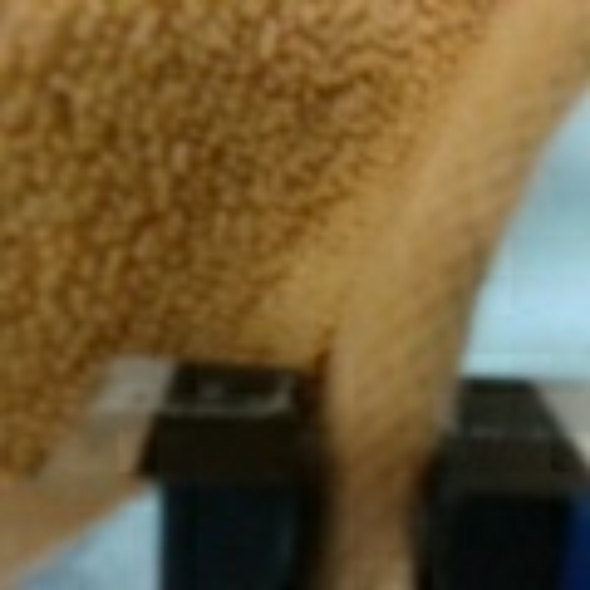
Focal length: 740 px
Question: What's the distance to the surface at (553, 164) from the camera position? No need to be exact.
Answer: 0.12 m

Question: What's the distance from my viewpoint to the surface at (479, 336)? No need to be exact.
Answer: 0.13 m

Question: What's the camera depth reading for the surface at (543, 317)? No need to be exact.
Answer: 0.13 m

